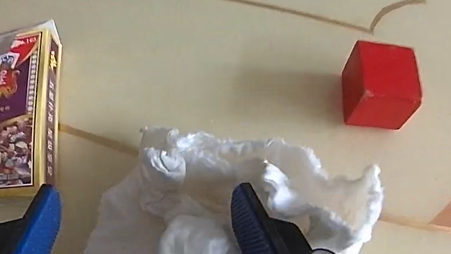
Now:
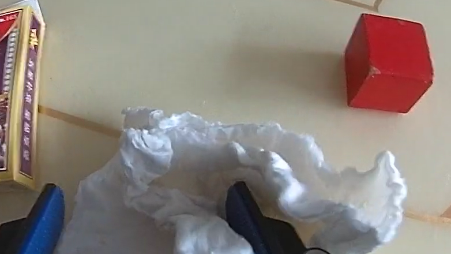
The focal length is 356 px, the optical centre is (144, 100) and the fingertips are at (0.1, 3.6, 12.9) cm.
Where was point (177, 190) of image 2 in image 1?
[189, 196]
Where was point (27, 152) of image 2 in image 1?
[51, 168]
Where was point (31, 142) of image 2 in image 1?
[53, 159]
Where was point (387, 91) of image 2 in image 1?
[380, 111]
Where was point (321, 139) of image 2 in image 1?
[319, 151]
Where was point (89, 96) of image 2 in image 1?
[107, 115]
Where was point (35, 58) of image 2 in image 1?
[54, 79]
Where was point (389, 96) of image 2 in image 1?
[382, 115]
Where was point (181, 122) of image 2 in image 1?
[196, 141]
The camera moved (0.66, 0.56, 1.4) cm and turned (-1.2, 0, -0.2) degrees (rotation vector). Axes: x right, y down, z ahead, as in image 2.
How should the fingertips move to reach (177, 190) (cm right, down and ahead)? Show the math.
Match in image 1: (189, 196)
Lens distortion: too large to triangulate
Depth ≈ 10.7 cm
Right of the camera = (x - centre x) * depth / focal length = (177 - 144) * 10.7 / 356 = 1.0 cm
Down from the camera = (y - centre y) * depth / focal length = (190 - 100) * 10.7 / 356 = 2.7 cm
From the fingertips = (right, down, depth) - fingertips = (1.0, 2.7, 10.7) - (0.1, 3.6, 12.9) = (0.9, -0.9, -2.2) cm
Between the fingers? maybe
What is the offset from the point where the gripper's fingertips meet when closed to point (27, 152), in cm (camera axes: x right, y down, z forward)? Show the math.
Match in image 1: (51, 168)
Lens distortion: small
Corrected for the turn = (51, 168) rotated by (1.2, 0, 0.2) degrees = (51, 160)
Disparity in x = 51 - 27 = 24 px
Pixels from centre = 51 - 144 = -93 px
Depth = (focal length * move right - pixels from centre * move ahead) / disparity = (356 * 0.66 - (-93) * 1.4) / 24 = (234.96 - (-130.2)) / 24 = 365.16 / 24 = 15.2 cm
Right of the camera ≈ -5.2 cm
Down from the camera ≈ 2.3 cm
From the fingertips = (right, down, depth) - fingertips = (-5.2, 2.3, 15.2) - (0.1, 3.6, 12.9) = (-5.3, -1.3, 2.3) cm
Between the fingers? no
